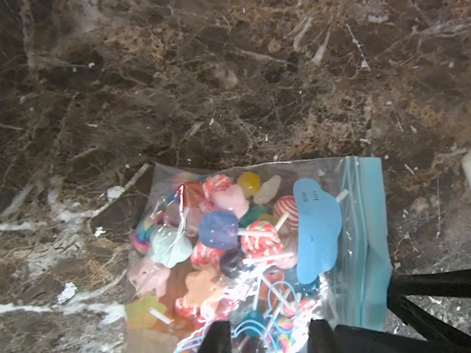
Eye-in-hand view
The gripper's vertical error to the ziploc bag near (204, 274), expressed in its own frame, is 4cm down.
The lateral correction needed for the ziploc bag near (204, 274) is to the left.
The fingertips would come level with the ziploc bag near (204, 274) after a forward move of 6cm.
